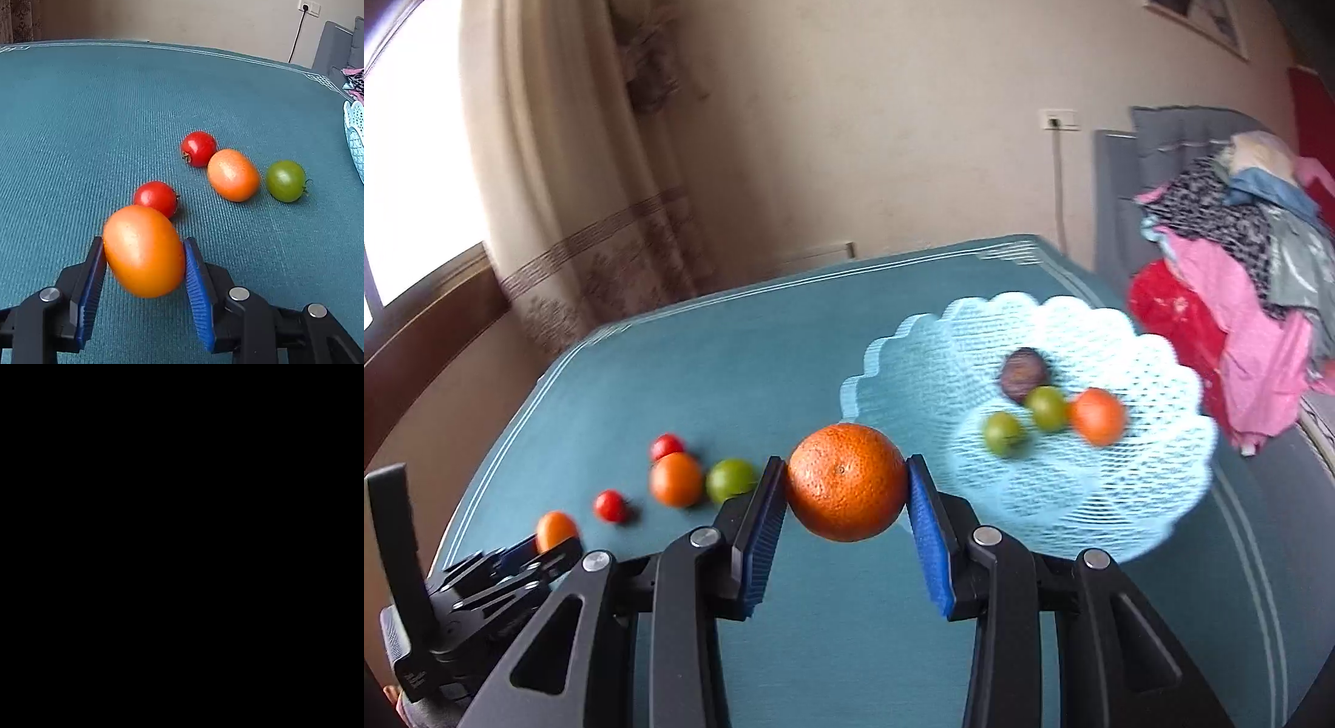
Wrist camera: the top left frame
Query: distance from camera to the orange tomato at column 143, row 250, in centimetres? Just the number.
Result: 10.2
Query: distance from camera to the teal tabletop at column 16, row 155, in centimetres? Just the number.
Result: 18.1
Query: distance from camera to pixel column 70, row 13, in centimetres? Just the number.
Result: 106.9
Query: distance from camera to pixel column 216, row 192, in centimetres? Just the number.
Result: 20.4
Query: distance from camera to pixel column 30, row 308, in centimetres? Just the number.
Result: 6.1
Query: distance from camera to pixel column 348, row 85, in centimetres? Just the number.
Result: 132.6
